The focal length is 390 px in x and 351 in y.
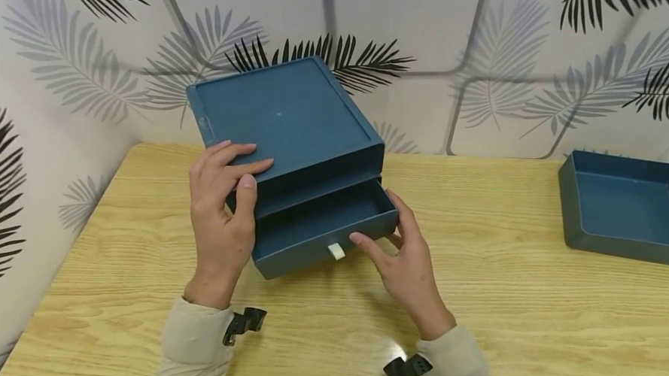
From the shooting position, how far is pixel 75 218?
2.166 feet

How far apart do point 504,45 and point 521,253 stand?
34.2 cm

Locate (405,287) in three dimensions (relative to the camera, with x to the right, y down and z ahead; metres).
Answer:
(0.082, 0.127, 0.443)

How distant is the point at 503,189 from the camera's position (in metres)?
0.656

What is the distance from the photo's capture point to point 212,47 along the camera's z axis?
0.571 meters

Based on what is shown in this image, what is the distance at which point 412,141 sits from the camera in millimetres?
696

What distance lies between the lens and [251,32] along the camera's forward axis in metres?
0.539

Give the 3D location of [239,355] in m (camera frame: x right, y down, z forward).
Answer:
(-0.123, 0.243, 0.534)

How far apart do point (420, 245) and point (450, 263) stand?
0.147 meters

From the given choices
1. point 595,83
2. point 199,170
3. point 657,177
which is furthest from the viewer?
point 657,177

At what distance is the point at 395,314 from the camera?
0.548 metres

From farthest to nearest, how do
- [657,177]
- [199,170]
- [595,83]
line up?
1. [657,177]
2. [595,83]
3. [199,170]

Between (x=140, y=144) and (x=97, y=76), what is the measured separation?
0.543ft

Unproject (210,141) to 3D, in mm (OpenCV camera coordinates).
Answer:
(-141, -60, 465)

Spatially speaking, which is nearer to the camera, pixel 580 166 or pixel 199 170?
pixel 199 170

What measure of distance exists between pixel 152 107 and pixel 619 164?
2.733 feet

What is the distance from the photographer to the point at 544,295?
1.759 ft

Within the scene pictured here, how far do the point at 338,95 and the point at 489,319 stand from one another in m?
0.398

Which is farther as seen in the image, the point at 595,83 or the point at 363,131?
the point at 595,83

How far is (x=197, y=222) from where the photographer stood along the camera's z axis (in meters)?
0.418

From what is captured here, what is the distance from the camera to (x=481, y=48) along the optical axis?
1.697 feet

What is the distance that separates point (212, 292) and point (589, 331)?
0.491 meters

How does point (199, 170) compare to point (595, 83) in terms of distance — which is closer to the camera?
point (199, 170)
